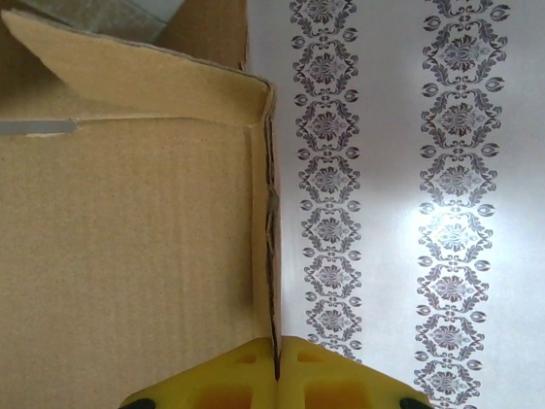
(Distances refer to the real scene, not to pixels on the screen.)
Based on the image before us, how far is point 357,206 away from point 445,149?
0.107m

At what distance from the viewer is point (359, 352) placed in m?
0.471

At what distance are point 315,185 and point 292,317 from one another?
180 mm

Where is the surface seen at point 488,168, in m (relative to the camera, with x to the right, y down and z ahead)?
(0.209, -0.035, 0.369)

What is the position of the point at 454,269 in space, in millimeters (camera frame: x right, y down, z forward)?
(193, 69, 403)

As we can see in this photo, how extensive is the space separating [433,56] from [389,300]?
0.264 meters

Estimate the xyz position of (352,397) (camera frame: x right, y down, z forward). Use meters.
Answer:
(0.015, 0.036, 0.070)

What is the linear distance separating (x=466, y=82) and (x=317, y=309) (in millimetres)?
303

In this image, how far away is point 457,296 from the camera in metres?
0.409

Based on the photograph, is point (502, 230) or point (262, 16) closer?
point (502, 230)

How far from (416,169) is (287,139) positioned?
144 millimetres

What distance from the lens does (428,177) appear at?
39.2cm

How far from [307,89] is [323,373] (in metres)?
0.381

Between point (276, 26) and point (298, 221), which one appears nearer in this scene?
point (276, 26)

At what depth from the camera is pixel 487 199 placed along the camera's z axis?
37.5 cm

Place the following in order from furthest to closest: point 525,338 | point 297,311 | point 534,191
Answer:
point 297,311 > point 525,338 > point 534,191

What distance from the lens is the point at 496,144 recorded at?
0.361 meters

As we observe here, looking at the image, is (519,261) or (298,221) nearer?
(519,261)

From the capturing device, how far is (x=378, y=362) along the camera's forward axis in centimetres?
46.5

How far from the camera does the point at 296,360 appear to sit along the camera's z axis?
0.078 m

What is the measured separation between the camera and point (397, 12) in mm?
367

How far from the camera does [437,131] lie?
1.242ft

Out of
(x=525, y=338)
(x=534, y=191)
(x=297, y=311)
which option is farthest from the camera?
(x=297, y=311)
